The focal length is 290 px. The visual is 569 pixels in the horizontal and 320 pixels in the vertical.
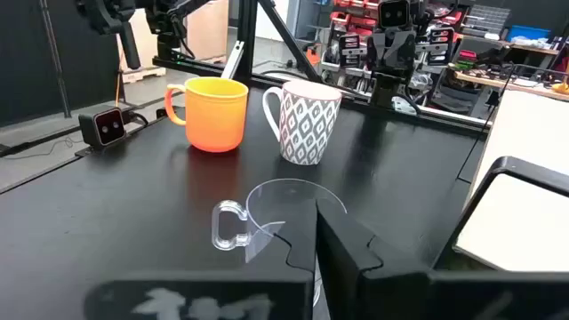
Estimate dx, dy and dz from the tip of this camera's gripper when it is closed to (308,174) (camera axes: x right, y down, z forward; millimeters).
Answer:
(22, 1, 291)

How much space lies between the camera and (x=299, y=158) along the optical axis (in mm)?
410

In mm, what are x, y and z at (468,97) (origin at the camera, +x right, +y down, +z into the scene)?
(1568, -543, 2414)

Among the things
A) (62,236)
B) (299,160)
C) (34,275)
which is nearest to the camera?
(34,275)

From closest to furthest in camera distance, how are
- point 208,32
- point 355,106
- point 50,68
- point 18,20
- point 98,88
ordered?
point 355,106 → point 18,20 → point 50,68 → point 98,88 → point 208,32

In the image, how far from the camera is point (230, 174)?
0.374 meters

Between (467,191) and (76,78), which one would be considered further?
(76,78)

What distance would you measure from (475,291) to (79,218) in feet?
1.067

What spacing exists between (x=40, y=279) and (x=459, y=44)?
8.230 ft

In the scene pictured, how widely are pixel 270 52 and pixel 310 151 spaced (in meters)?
3.463

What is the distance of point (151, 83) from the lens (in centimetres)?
330.1

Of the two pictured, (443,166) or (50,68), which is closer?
(443,166)

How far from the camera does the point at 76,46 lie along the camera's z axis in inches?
89.25

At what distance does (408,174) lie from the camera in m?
0.441

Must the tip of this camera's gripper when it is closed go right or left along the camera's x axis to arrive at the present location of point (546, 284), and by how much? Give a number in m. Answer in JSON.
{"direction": "right", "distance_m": 0.020}

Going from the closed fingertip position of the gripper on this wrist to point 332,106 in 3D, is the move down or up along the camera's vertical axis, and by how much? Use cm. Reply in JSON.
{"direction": "up", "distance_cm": 9.0}

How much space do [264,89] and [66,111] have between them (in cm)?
237.6

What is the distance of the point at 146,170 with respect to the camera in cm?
35.6

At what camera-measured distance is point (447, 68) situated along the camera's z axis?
1956mm

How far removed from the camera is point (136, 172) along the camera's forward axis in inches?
13.66

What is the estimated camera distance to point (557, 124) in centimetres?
25.8

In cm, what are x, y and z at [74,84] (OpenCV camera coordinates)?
(-175.8, -64.0, 234.5)

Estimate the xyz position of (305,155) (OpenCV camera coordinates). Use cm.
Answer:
(2.9, -0.8, 40.6)

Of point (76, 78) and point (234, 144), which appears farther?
point (76, 78)

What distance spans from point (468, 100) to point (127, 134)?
107.69 inches

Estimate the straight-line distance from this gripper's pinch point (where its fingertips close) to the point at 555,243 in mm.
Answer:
129

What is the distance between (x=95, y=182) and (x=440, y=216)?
41.6 centimetres
